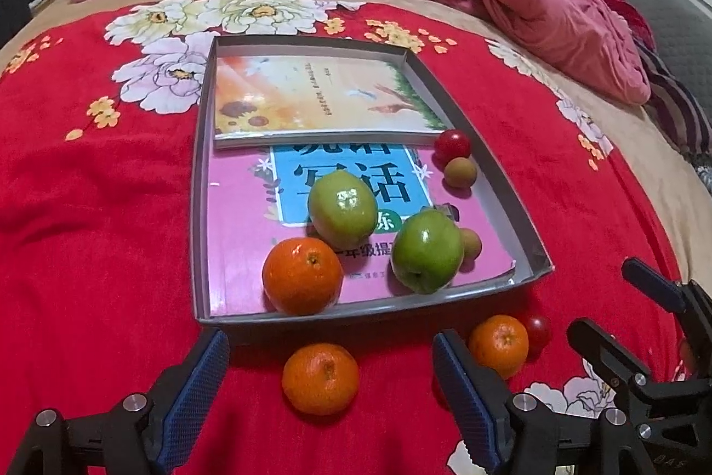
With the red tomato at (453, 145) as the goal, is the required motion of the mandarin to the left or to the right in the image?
right
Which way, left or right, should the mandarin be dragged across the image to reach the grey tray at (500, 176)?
right
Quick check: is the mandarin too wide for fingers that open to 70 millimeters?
no
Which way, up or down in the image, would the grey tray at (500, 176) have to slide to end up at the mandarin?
down
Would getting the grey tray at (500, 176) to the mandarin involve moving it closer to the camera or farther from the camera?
closer
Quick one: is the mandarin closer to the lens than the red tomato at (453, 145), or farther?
closer
